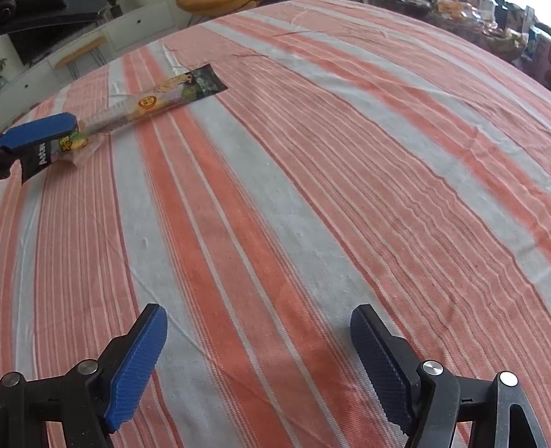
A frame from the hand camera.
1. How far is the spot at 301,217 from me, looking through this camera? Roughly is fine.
Along the camera's viewing axis, the spot at 301,217 is 16 cm out.
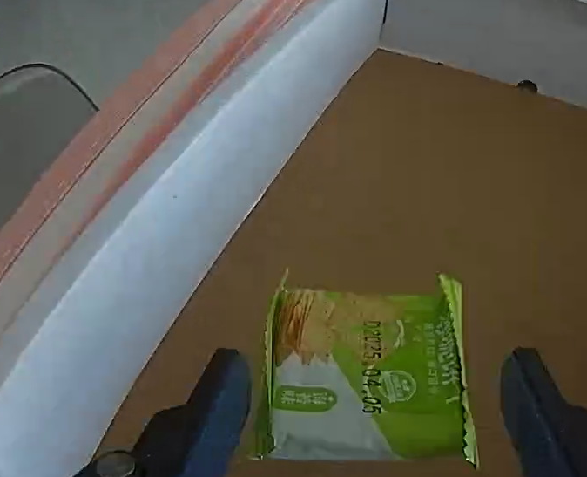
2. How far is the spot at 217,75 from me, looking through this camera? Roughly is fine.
Along the camera's viewing axis, the spot at 217,75 is 45 cm out.
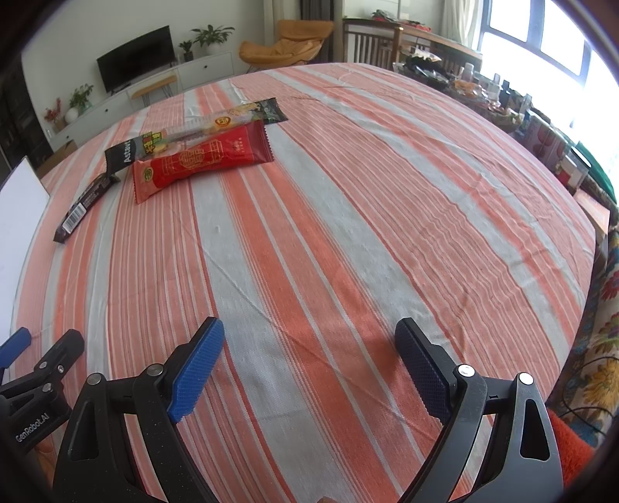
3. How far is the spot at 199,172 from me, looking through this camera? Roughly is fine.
Along the camera's viewing axis, the spot at 199,172 is 20 cm out.
